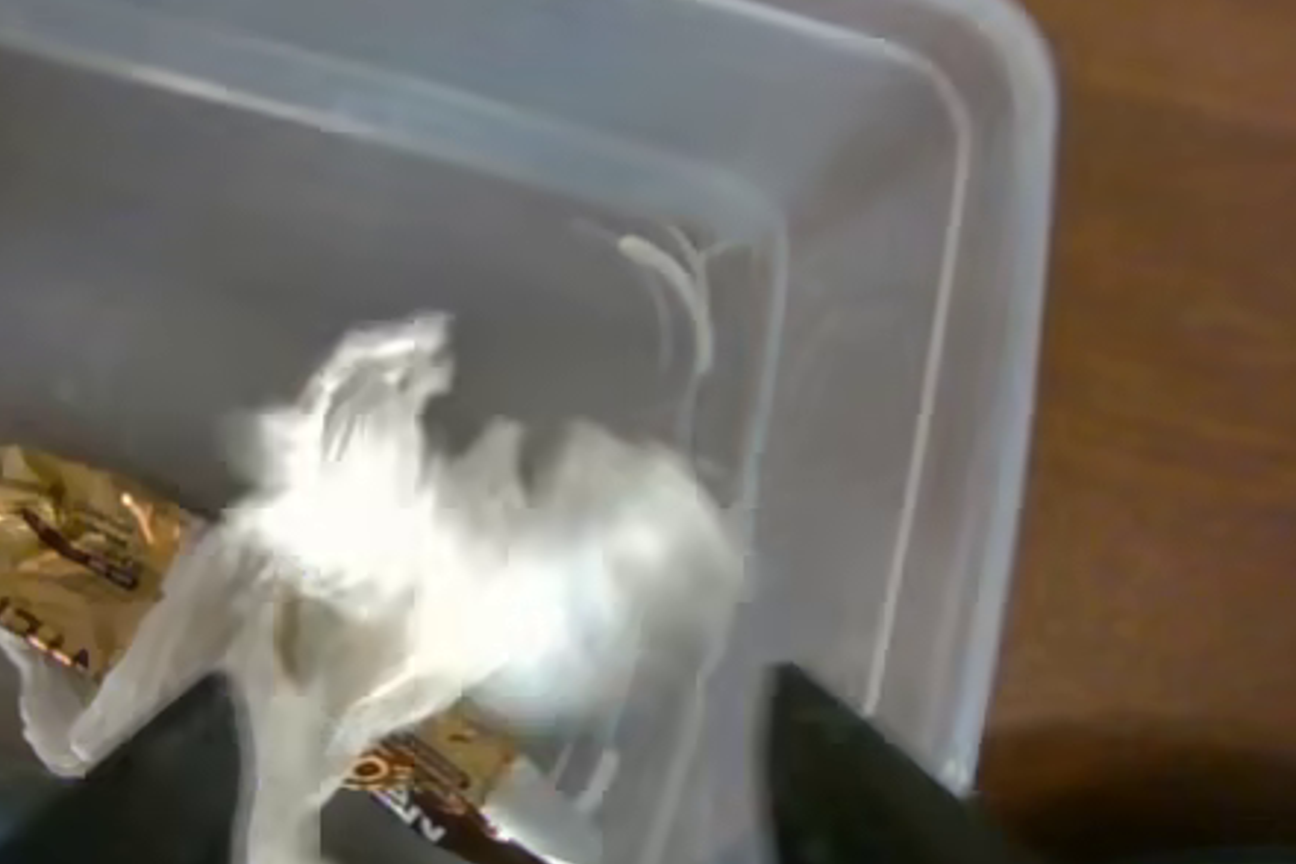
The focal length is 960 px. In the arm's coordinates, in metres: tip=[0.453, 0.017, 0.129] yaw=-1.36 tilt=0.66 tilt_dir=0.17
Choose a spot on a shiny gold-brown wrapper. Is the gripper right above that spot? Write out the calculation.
Shiny gold-brown wrapper: pixel (48, 539)
Going straight down, the gripper lands at: (486, 649)
Offset right in the image ~ -0.093 m
Offset up in the image ~ 0.021 m
Image right, in the arm's axes = (cos(yaw), sin(yaw)) = (cos(-1.36), sin(-1.36)) = (0.209, -0.978)
Image up, in the arm's axes = (-sin(yaw), cos(yaw)) = (0.978, 0.209)
Move = offset right * image right + offset up * image up = -0.093 * (0.209, -0.978) + 0.021 * (0.978, 0.209) = (0.001, 0.095) m
New position = tip + move = (0.453, 0.017) + (0.001, 0.095) = (0.454, 0.112) m
Distance to move = sqrt(0.001**2 + 0.095**2) = 0.095 m
Lined up (within 0.02 m)? 0.095 >= 0.02, so no
